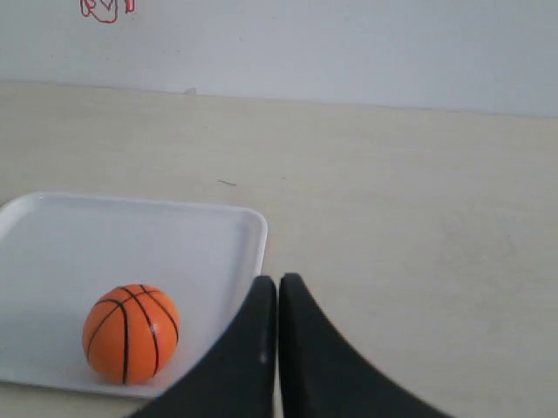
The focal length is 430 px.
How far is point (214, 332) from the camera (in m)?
0.318
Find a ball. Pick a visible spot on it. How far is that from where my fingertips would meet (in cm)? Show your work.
Where the fingertips would meet: pixel (275, 304), depth ≈ 12.0 cm
Ball: pixel (132, 333), depth ≈ 25.7 cm
Ahead = object depth - fingertip depth = 25.7 - 12.0 = 13.7 cm
Right of the fingertips ≈ -8.6 cm
Down from the fingertips ≈ 5.3 cm
Total distance = √(ahead² + right² + down²) = √(13.7² + (-8.6)² + 5.3²) = 17.0 cm
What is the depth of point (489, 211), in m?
0.448
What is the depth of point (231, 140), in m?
0.559
